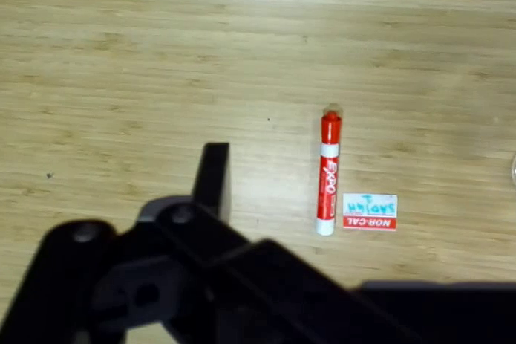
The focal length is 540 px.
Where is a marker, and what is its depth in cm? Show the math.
Location: (328, 183)
Endpoints: (326, 235), (331, 108)
Apparent size = √((331 − 326)² + (235 − 108)²) = 127 px
Actual size ≈ 12.4 cm
Depth = focal length × actual size / apparent size = 540 × 12.4 / 127 = 52.7 cm
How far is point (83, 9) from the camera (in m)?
0.512
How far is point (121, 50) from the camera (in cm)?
51.8
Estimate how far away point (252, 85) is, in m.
0.507
